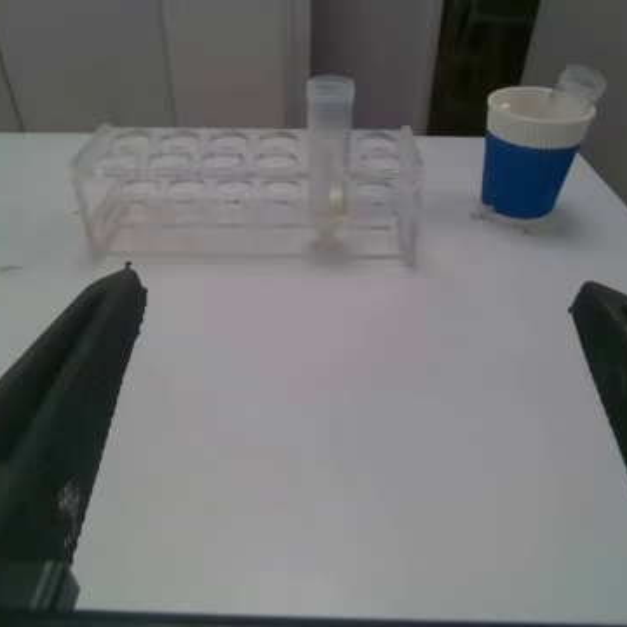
1. Quick check: width of the cup at 533,131 in centimetres?
around 6.2 cm
2. Distance of the cup at 533,131 from the lens in centimetres?
around 40.2 cm
3. Compute the real length of the cup at 533,131. Use centimetres.
around 10.6 cm
